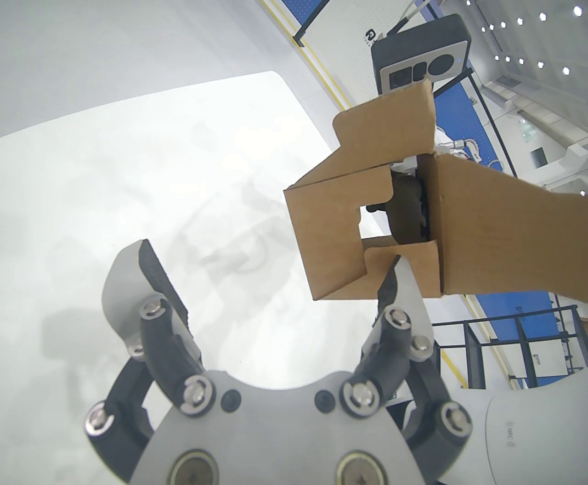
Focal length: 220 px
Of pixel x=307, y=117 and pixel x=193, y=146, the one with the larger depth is pixel x=307, y=117.
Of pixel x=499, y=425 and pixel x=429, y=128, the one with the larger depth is pixel x=499, y=425.
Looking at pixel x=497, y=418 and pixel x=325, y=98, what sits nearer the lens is pixel x=497, y=418.
